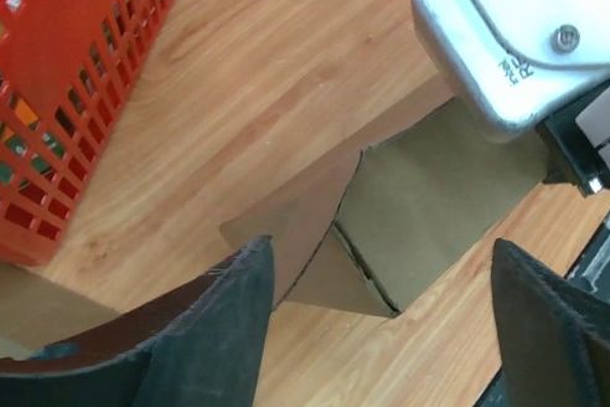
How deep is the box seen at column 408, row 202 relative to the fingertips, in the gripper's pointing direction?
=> About 55 millimeters
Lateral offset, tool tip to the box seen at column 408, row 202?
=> 10 millimeters to the right
